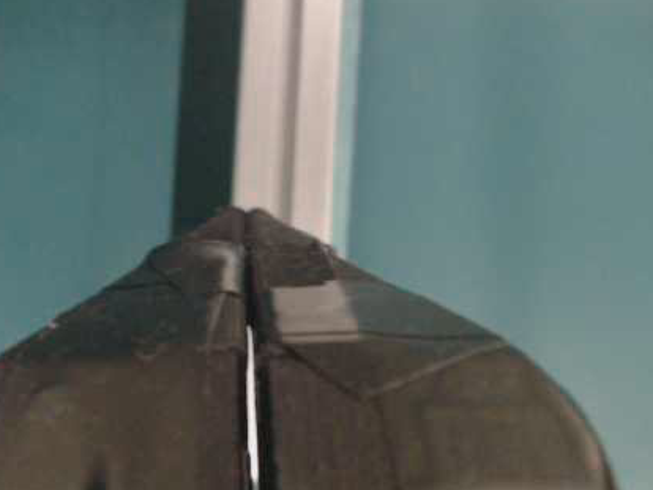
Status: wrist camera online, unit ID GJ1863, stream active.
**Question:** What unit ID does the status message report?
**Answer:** GJ1863

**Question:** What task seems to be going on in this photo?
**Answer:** The gripper seems to be positioned in front of a pale upright strip, but the exact task isn't clear.

**Question:** Depth estimate for the spot at [223, 81], please.
**Answer:** About 365 mm.

**Question:** From this vantage point, how far off is the spot at [133, 18]?
**Answer:** About 364 mm.

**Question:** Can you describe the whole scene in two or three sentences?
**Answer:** Two dark gripper fingers, which look wrapped in tape, rise from the bottom of the view and nearly meet at their tips. Behind them, a pale vertical strip with a dark band on its left stands between blurry teal surfaces.

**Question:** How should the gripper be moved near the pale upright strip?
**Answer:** Slowly, to avoid bumping it.

**Question:** Given the spot at [609, 252] and the spot at [297, 82], return the one farther from the camera.
**Answer:** The spot at [609, 252].

**Question:** How far does the rail located at [291, 18] lie from the point of view of this shot?
**Answer:** About 318 mm.

